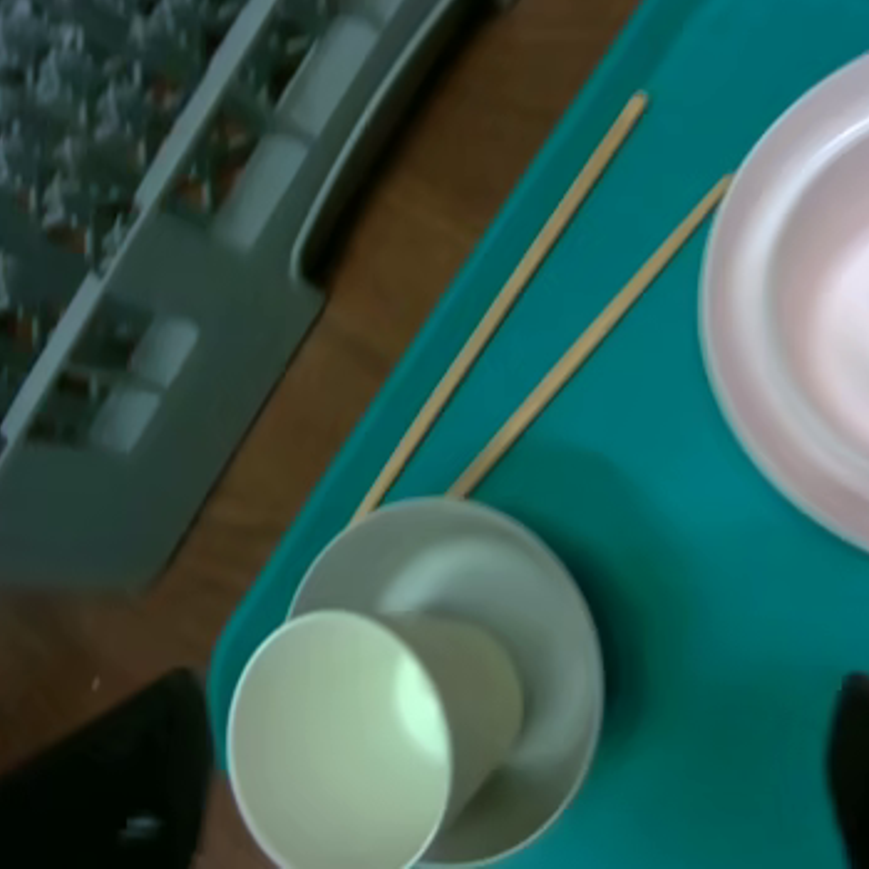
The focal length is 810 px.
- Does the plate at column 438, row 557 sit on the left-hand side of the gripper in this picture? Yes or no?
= yes
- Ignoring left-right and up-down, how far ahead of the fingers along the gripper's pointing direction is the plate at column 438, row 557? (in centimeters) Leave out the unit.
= 18.9
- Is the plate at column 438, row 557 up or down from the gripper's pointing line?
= down
